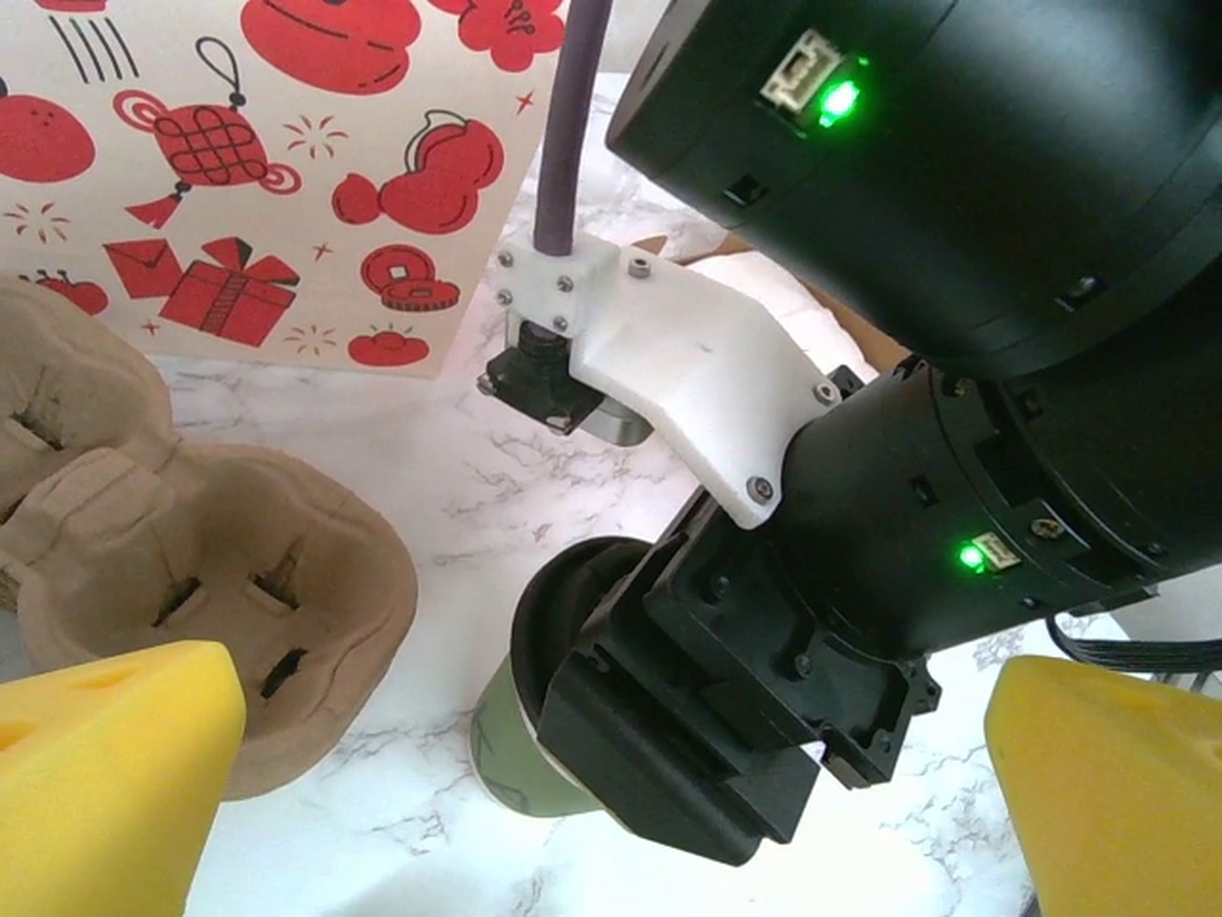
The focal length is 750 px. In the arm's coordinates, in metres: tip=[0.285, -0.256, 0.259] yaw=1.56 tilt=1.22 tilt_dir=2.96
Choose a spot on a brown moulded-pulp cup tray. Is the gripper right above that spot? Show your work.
Brown moulded-pulp cup tray: pixel (142, 535)
Going straight down, the gripper lands at: (323, 904)
Gap right in the picture ≈ -0.093 m
Gap up in the picture ≈ 0.092 m
Picture right, in the arm's axes = (cos(yaw), sin(yaw)) = (cos(1.56), sin(1.56)) = (0.011, 1.000)
Picture up, in the arm's axes = (-sin(yaw), cos(yaw)) = (-1.000, 0.011)
Move = gap right × picture right + gap up × picture up = -0.093 × (0.011, 1.000) + 0.092 × (-1.000, 0.011) = (-0.093, -0.092) m
New position = tip + move = (0.285, -0.256) + (-0.093, -0.092) = (0.192, -0.348) m
Distance to move = √((-0.093)² + (-0.092)²) = 0.131 m
Lined up (within 0.02 m)? 0.131 ≥ 0.02, so no
